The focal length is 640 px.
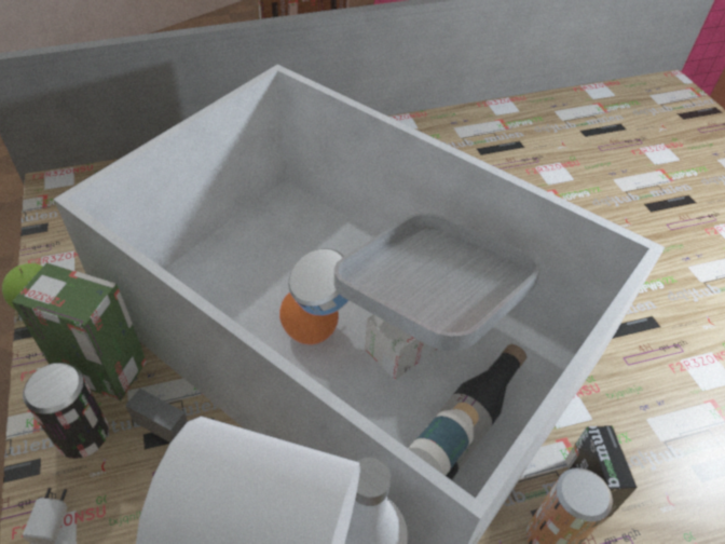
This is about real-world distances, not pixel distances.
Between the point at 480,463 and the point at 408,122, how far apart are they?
70.5 centimetres

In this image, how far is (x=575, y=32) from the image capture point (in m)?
1.259

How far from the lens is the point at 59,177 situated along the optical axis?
3.639ft

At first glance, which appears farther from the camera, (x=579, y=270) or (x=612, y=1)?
(x=612, y=1)

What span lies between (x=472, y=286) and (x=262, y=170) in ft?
1.469

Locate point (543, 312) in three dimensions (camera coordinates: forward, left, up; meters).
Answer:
(0.912, -0.254, -0.057)

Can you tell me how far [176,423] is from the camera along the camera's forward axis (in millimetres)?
763

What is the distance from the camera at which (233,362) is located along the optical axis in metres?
0.686

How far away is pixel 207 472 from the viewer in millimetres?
213

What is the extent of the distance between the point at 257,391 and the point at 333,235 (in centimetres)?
40.0

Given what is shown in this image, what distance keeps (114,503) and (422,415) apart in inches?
15.41

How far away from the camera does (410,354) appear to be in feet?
2.761

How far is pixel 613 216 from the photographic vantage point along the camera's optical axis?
1.099 meters

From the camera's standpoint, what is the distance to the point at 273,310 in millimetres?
931

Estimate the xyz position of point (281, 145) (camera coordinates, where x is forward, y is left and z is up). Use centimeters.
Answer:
(106.2, 13.7, 21.3)

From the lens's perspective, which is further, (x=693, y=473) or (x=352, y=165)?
(x=352, y=165)

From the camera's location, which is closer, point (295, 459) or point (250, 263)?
point (295, 459)
